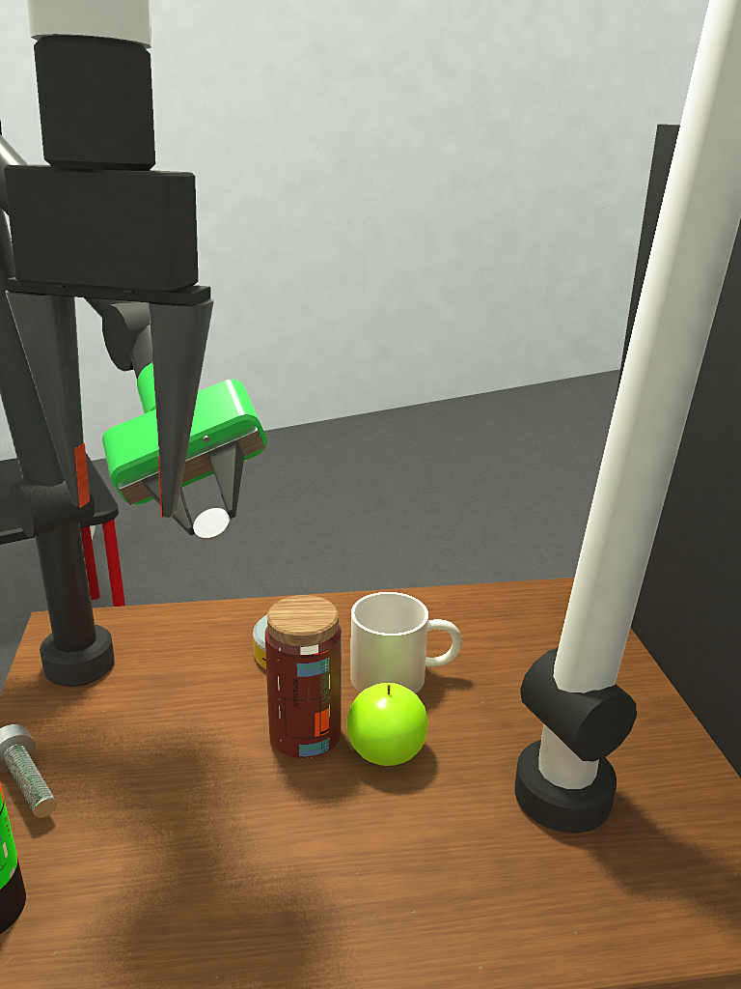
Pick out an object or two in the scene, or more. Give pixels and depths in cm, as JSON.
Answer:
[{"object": "jar", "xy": [304, 675], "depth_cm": 73.4}, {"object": "bolt", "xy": [24, 769], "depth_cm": 72.7}]

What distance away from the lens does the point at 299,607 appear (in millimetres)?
754

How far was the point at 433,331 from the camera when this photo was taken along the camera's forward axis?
12.669 feet

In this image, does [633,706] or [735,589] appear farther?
[735,589]

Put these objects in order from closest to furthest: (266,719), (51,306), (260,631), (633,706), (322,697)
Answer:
(51,306)
(633,706)
(322,697)
(266,719)
(260,631)

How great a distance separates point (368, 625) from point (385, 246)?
115.25 inches

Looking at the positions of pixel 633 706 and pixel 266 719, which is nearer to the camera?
pixel 633 706

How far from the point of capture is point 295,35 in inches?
120.64

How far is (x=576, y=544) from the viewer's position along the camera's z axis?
2.778 meters

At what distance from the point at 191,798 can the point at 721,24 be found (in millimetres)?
694

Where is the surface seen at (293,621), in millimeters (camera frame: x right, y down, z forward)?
(-67, 111, 734)

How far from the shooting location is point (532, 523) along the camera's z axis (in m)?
2.902

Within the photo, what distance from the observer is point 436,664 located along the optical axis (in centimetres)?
88.1

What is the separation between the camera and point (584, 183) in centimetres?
394.0

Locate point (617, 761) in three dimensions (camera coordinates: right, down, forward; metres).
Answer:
(0.231, 0.249, 0.786)

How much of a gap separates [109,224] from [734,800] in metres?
0.695

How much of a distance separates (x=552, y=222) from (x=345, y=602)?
11.011 feet

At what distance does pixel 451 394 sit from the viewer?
4052 millimetres
